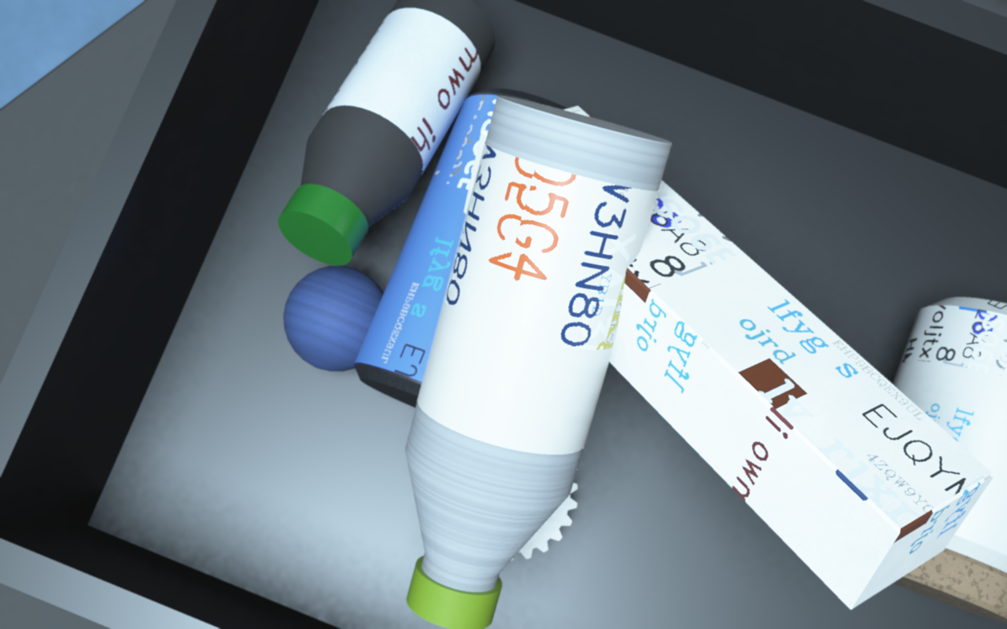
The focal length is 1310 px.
- Tell me the distance from the viewpoint to the bottle seen at x=385, y=123. Answer in inches. No need to be exact. Leave out the unit.
= 19
- distance from the bottle seen at x=385, y=123 to the ball seen at x=331, y=316, in inches? No need to be exact. Leave out the unit.
= 3
- So which is further, the spot at x=219, y=571 or the box seen at x=786, y=408?
= spot at x=219, y=571
